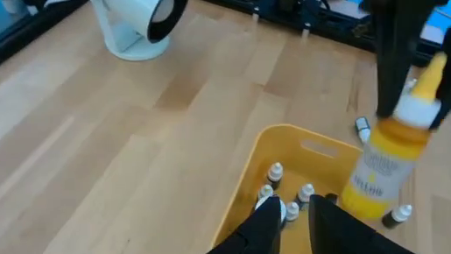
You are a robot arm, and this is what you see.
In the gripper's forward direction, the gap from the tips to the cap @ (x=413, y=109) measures 8 centimeters.
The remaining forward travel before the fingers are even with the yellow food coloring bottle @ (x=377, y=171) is 9 centimeters.
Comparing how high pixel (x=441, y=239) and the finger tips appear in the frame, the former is lower.
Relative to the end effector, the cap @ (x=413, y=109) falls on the right.
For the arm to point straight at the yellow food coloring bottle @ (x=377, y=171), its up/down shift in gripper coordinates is 2 centimeters down.
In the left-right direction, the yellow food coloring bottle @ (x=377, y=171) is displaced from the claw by 7 centimeters right.
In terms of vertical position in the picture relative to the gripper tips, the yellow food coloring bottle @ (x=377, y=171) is further up.
